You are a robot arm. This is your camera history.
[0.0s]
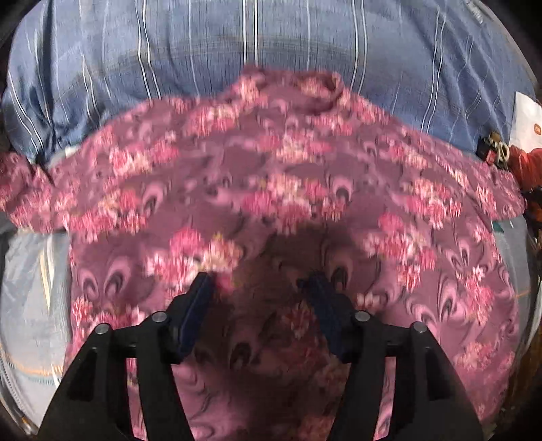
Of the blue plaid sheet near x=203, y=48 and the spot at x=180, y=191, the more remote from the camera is the blue plaid sheet near x=203, y=48.
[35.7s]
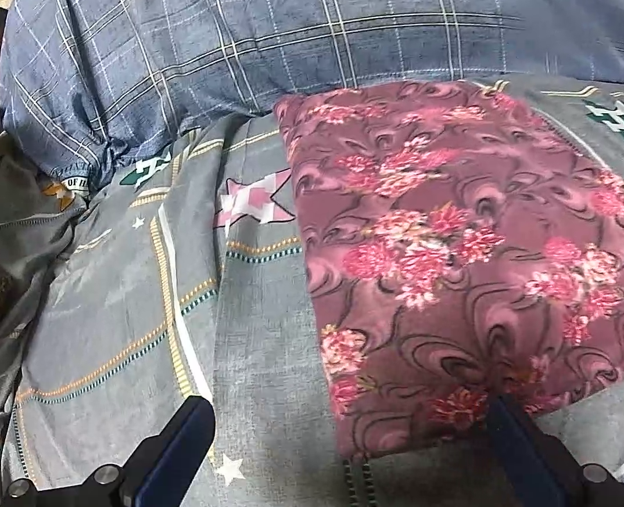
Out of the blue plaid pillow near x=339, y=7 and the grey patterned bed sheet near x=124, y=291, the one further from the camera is the blue plaid pillow.
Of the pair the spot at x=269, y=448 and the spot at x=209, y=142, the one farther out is the spot at x=209, y=142.
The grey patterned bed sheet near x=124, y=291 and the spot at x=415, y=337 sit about 25.9 cm from each other.
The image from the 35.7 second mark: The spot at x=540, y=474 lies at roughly 5.9 cm from the camera.
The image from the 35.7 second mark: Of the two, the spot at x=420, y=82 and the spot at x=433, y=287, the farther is the spot at x=420, y=82.
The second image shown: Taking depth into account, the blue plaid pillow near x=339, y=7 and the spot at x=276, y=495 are 54.1 cm apart.
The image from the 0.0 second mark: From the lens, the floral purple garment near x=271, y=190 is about 14.5 cm away.
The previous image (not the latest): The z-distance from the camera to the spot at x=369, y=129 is 20.4 cm.
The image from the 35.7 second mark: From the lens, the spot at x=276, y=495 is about 15.4 cm away.
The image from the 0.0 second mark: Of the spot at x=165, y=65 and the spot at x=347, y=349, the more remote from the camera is the spot at x=165, y=65.
